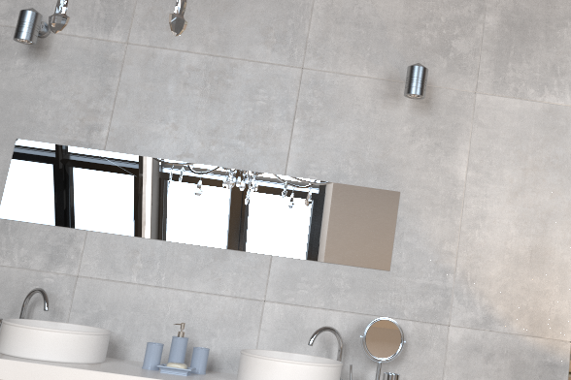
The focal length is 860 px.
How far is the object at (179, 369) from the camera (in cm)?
361.7
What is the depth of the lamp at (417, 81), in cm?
415.8
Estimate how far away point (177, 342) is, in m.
3.732
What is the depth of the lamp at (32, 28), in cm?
410.6
